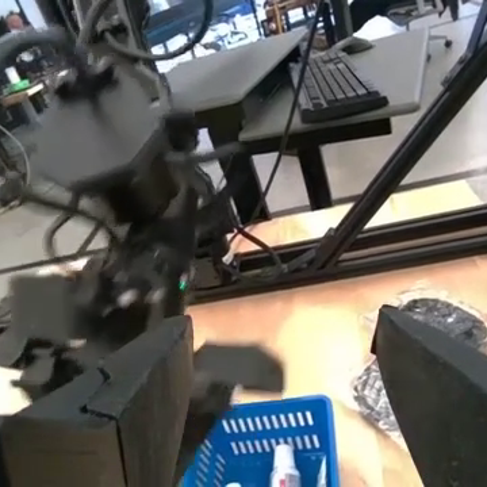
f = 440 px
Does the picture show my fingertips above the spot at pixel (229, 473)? yes
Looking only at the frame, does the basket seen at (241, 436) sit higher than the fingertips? no
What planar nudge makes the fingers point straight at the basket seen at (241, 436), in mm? 11 left, then 215 down
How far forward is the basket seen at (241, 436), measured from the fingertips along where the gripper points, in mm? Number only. 191
